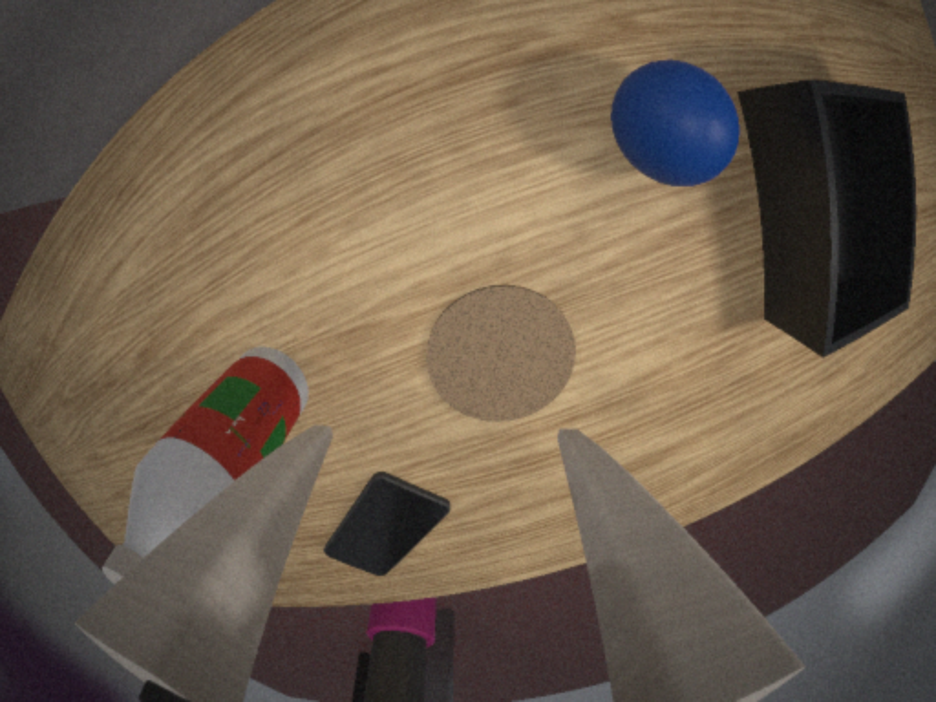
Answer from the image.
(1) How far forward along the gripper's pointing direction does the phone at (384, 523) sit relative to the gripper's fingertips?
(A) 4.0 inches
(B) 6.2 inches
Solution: A
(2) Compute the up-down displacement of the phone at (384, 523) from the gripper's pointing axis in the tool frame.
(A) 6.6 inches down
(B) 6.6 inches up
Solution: A
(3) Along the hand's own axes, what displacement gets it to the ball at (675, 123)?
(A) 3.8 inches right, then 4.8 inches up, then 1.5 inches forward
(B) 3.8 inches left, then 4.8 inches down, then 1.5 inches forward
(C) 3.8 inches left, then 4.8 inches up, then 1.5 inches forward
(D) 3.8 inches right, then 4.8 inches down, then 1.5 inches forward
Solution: A
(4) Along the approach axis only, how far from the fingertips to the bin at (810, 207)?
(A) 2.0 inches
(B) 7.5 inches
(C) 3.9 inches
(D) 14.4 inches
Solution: A
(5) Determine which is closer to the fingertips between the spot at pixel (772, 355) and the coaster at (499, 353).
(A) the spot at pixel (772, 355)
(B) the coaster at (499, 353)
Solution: B
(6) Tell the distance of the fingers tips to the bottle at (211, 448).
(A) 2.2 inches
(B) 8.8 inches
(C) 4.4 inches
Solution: C
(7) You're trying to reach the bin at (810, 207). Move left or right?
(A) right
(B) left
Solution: A
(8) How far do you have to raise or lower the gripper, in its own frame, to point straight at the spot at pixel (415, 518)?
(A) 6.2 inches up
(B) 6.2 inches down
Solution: B
